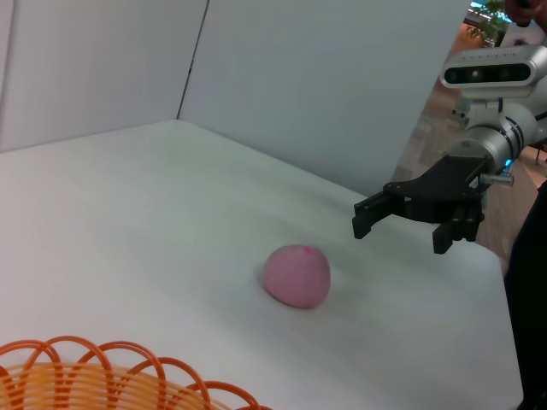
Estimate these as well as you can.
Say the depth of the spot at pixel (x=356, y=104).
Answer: It's 83.4 centimeters away.
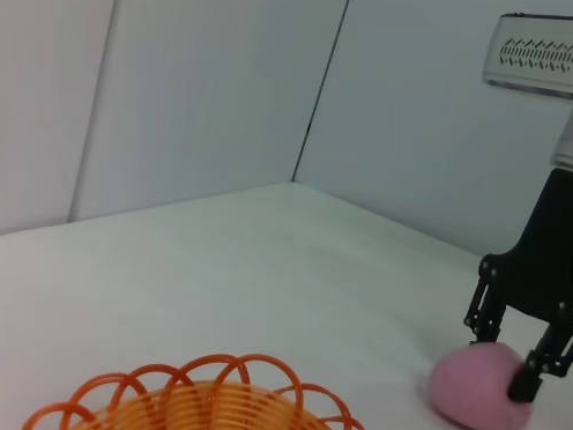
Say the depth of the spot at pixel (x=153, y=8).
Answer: It's 57.3 centimeters away.
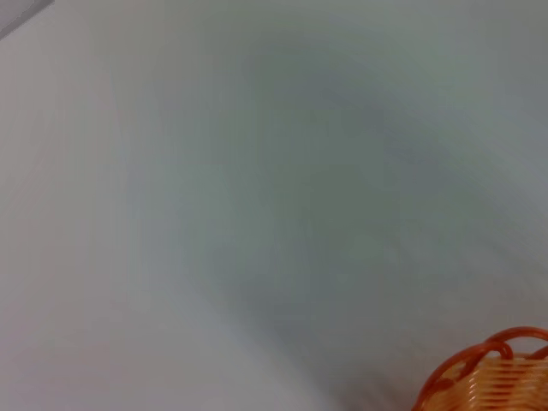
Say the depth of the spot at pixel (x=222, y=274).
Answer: It's 24.6 centimeters away.
